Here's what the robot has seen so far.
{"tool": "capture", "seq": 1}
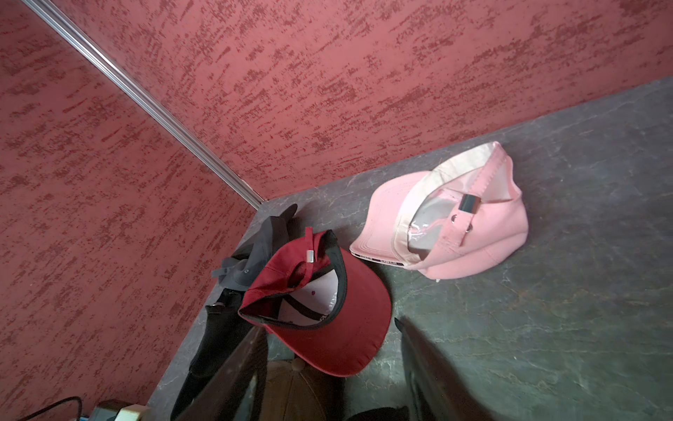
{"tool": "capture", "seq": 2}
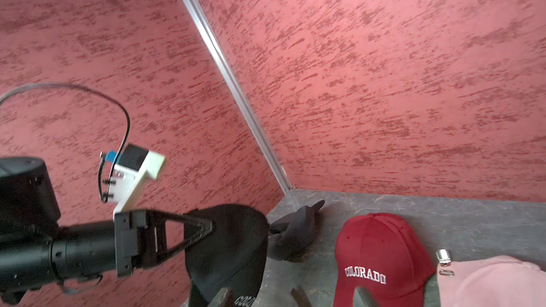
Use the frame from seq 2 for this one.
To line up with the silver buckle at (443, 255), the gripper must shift right.
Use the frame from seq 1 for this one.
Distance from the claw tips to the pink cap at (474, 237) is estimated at 23.3 cm.
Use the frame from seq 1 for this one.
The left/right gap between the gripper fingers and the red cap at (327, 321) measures 0.9 cm left.
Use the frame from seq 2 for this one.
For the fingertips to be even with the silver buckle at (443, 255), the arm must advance 25.2 cm.
